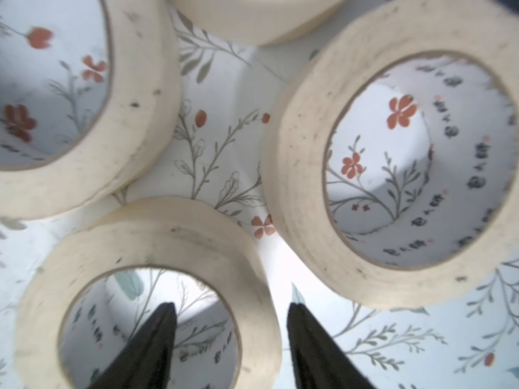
(1) Right or left: which way to slide the gripper toward the roll at pixel column 409, row 159?
Solution: right
(2) What advance is still needed to bring the fingertips level with the roll at pixel column 409, row 159? A rough figure will do. Don't use digits.
Solution: five centimetres
(3) wrist cam: the roll at pixel column 409, row 159 above or below the jaws' center line, how far
A rough figure will do. Don't use digits.
Solution: up by five centimetres
